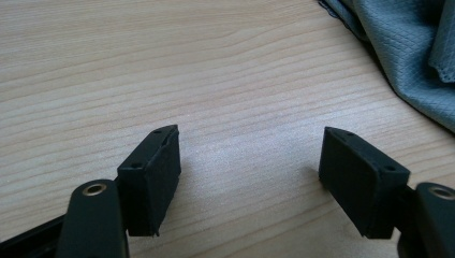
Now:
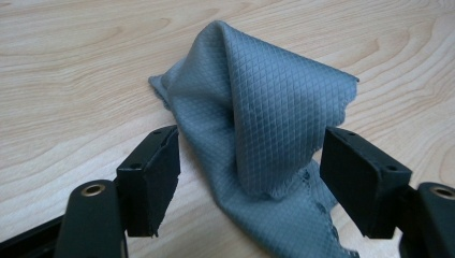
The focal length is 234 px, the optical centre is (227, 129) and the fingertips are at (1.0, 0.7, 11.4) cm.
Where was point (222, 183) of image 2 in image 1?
[404, 72]
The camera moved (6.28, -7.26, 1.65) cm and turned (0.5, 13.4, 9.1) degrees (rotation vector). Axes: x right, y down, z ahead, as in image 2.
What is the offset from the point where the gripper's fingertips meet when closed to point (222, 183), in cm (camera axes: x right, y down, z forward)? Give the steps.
In image 1: (404, 72)
Lens distortion: small
Without the rotation = (404, 72) rotated by (-0.5, -13.4, -9.1) degrees = (321, 61)
Disparity in y = 61 - 183 = -122 px
Pixels from centre = 61 - 129 = -68 px
Depth = (focal length * move down - pixels from centre * move ahead) / disparity = (234 * (-7.26) - (-68) * 1.65) / (-122) = (-1698.84 - (-112.2)) / (-122) = -1586.64 / (-122) = 13.0 cm
Right of the camera = (x - centre x) * depth / focal length = (222 - 227) * 13.0 / 234 = -0.3 cm
Down from the camera = (y - centre y) * depth / focal length = (183 - 129) * 13.0 / 234 = 3.0 cm
From the fingertips = (right, down, depth) - fingertips = (-0.3, 3.0, 13.0) - (1.0, 0.7, 11.4) = (-1.3, 2.3, 1.6) cm
Between the fingers? no
